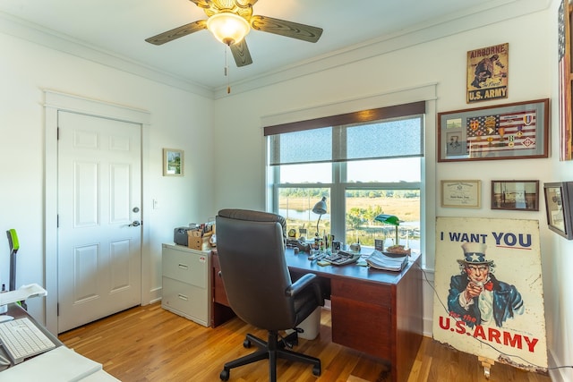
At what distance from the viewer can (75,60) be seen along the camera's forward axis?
248cm

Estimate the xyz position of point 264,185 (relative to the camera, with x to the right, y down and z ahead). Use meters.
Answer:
(-0.26, -0.06, 3.25)

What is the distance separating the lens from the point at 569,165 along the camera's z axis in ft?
4.76

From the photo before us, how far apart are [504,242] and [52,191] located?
3.57 meters

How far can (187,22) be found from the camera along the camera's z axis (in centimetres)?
221

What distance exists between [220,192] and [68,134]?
172 cm

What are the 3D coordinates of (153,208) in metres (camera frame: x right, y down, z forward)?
(-1.50, 0.20, 3.07)

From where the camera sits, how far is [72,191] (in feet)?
8.09

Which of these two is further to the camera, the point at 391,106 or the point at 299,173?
the point at 299,173

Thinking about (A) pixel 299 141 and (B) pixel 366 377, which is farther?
(A) pixel 299 141

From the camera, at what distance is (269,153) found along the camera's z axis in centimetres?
327

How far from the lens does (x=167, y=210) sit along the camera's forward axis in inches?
127

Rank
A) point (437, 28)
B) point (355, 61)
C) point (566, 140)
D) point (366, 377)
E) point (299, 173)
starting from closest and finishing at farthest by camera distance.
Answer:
point (566, 140) < point (366, 377) < point (437, 28) < point (355, 61) < point (299, 173)

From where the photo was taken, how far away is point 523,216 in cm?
194

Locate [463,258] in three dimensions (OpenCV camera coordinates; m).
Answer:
(1.31, 0.50, 2.02)

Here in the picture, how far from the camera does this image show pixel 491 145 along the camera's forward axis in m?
2.03

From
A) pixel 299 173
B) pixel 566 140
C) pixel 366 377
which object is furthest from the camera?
pixel 299 173

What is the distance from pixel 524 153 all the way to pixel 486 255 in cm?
77

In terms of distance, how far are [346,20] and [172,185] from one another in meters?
2.50

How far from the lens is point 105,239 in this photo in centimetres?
270

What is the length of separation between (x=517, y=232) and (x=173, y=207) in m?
3.26

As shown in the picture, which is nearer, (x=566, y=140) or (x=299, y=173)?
(x=566, y=140)

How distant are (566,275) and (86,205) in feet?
11.9
